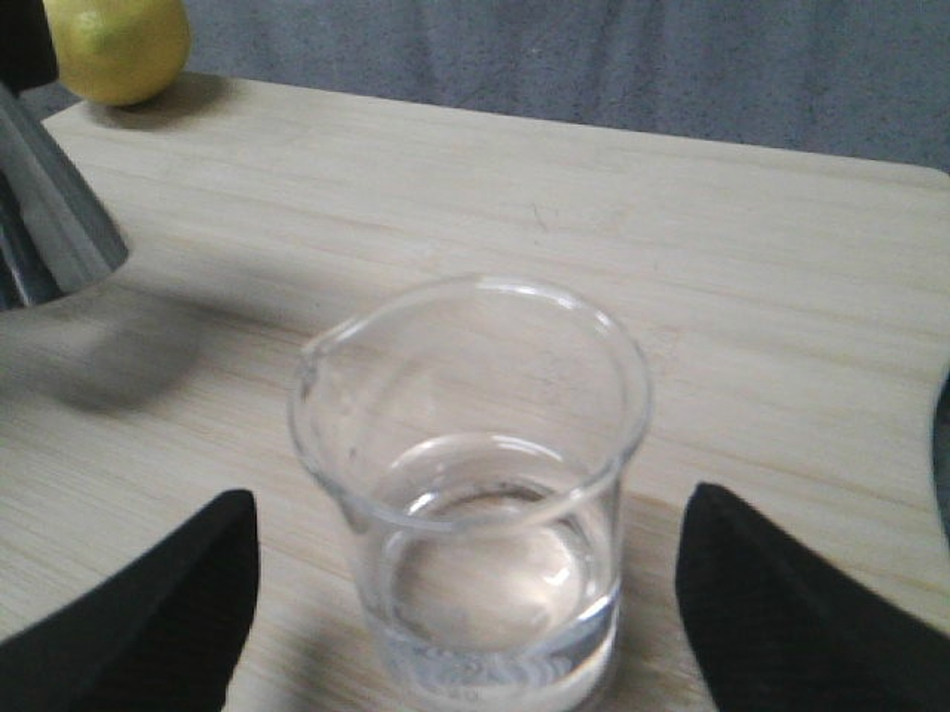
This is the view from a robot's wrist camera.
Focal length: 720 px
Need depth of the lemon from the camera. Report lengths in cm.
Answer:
30 centimetres.
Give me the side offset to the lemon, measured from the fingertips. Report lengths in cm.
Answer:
15 centimetres left.
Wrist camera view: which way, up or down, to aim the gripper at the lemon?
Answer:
Up.
